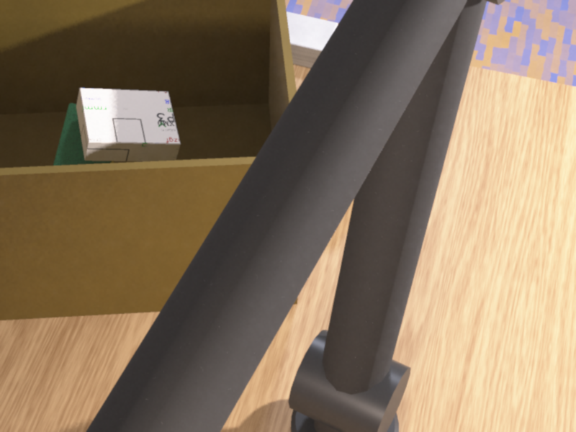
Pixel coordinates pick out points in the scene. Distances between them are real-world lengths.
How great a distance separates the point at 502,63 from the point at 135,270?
5.356 feet

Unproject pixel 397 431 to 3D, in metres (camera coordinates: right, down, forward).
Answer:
(0.100, 0.198, 0.991)

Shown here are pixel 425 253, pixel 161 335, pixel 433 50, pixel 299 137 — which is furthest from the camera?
pixel 425 253

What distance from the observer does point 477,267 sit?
1154mm

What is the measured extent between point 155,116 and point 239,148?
0.18m

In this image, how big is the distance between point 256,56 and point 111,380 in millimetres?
413

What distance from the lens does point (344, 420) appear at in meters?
0.92

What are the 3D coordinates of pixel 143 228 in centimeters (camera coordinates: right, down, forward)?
(-13.4, 1.2, 100.0)

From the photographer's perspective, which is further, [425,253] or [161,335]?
[425,253]

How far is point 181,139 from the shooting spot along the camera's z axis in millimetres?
1257

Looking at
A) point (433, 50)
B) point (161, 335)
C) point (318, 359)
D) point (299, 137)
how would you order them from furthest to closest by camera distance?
point (318, 359), point (433, 50), point (299, 137), point (161, 335)

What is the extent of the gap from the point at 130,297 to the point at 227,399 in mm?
561

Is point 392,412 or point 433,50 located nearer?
point 433,50

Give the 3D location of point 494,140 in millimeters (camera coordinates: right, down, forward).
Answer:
(244, -89, 1273)

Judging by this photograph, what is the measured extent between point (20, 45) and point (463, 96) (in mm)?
527

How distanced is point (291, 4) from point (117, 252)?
5.511 feet

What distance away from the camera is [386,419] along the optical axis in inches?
36.45

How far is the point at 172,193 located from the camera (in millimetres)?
965

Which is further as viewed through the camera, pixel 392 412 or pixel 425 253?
pixel 425 253

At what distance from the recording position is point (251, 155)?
1244mm

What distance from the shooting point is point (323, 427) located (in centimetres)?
96.2

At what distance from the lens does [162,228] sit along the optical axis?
1.00m

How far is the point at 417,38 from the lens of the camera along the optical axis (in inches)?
23.69
